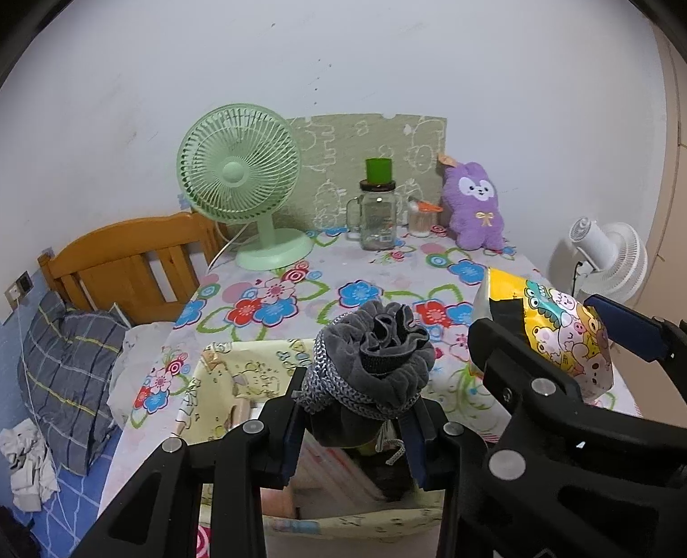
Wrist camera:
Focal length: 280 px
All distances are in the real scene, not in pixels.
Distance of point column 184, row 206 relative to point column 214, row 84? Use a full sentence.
The vector from point column 214, row 84 to point column 184, row 206 has a length of 32.8 centimeters.
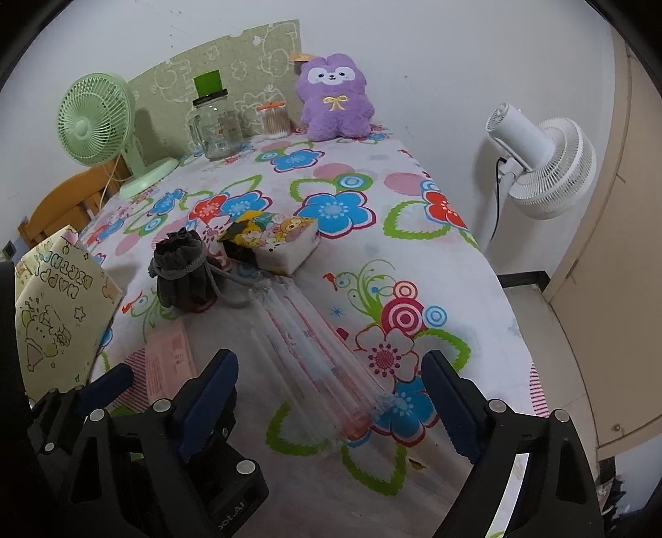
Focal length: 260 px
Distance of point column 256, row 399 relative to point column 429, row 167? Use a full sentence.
The vector from point column 429, row 167 to point column 256, row 399 has a length of 67.6 centimeters.
